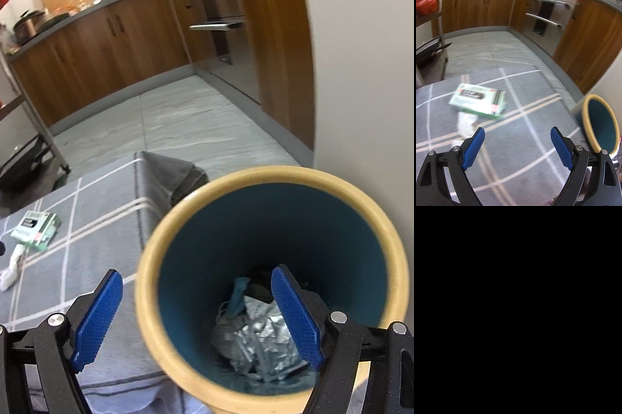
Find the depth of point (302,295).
Approximately 85 mm
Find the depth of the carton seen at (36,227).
Approximately 342 mm
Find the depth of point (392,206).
Approximately 194 mm
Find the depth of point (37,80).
Approximately 1164 mm
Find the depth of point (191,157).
Approximately 792 mm
